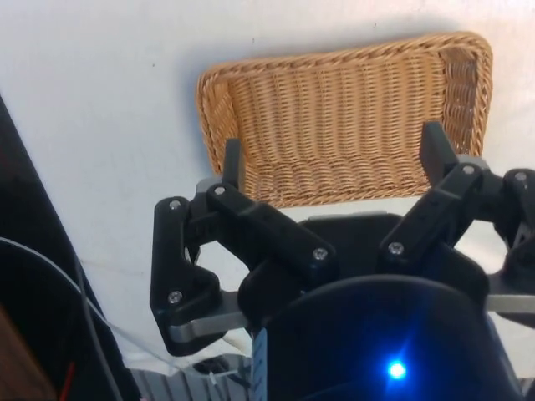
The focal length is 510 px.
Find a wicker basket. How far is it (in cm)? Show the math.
Position in the image: (346, 118)
Edges: (206, 144), (489, 106)
Size in the image = sqrt((489 - 206)^2 + (144 - 106)^2) = 286 px
True size ≈ 30.0 cm
Depth = focal length * true size / size in the image = 510 * 30.0 / 286 = 53.5 cm
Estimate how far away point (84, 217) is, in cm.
72.2
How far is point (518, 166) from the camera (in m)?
0.646
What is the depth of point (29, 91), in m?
0.585
